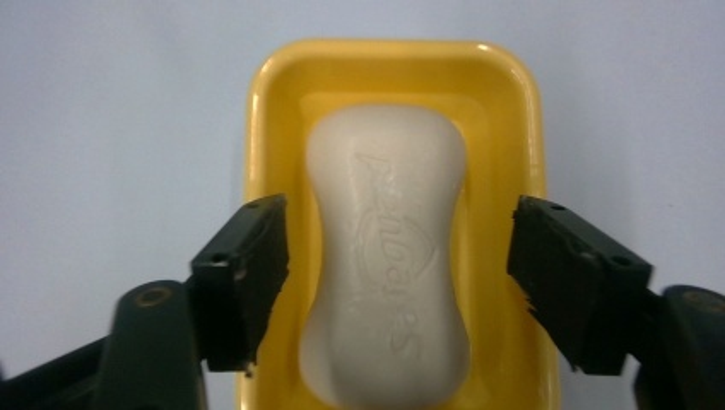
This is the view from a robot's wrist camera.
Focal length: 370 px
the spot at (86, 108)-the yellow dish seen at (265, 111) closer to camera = the yellow dish seen at (265, 111)
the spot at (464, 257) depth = 13.5 cm
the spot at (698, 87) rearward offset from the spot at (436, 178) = 5.1 cm
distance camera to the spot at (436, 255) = 10.5 cm
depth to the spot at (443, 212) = 10.8 cm
